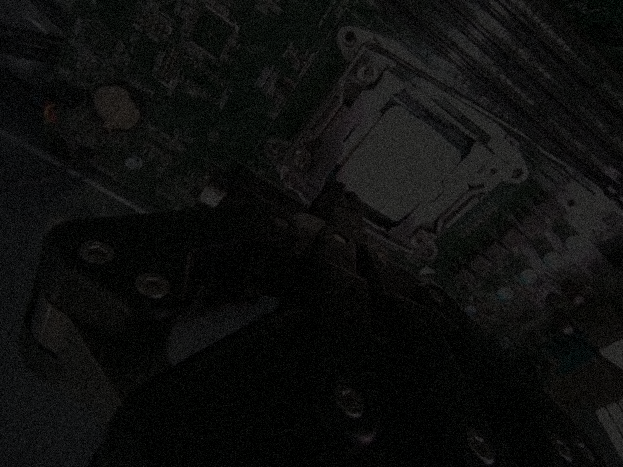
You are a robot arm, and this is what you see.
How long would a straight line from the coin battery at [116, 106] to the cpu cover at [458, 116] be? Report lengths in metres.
about 0.145 metres

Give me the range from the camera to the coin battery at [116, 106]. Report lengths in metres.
about 0.166 metres

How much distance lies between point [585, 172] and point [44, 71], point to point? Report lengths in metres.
about 0.252 metres

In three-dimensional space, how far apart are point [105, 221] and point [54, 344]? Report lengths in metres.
about 0.025 metres

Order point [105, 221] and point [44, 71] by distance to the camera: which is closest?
point [105, 221]

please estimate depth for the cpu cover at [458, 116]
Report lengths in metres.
about 0.159 metres

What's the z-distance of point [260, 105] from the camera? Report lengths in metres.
about 0.166 metres

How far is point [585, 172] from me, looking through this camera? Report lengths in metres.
about 0.167 metres

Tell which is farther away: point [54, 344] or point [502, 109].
point [502, 109]

